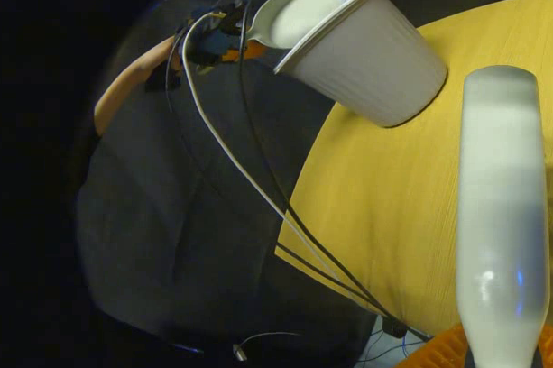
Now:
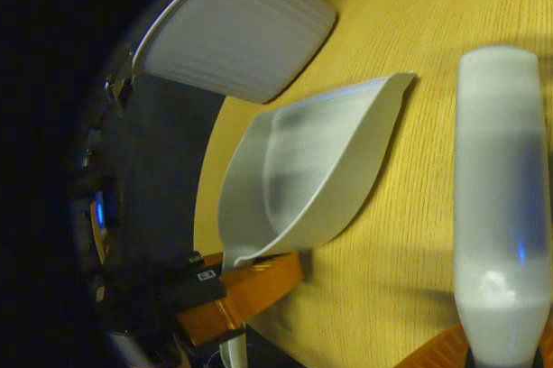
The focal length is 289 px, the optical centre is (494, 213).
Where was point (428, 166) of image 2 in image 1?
hidden
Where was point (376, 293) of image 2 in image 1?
hidden
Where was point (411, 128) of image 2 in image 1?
hidden
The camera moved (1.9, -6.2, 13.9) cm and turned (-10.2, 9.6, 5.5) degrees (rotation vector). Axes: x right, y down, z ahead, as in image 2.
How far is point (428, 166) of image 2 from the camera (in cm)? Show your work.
In image 1: hidden, so can't triangulate
Depth by eye ≈ 15.6 cm
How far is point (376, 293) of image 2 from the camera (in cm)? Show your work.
In image 1: hidden, so can't triangulate
Depth by eye ≈ 16.2 cm
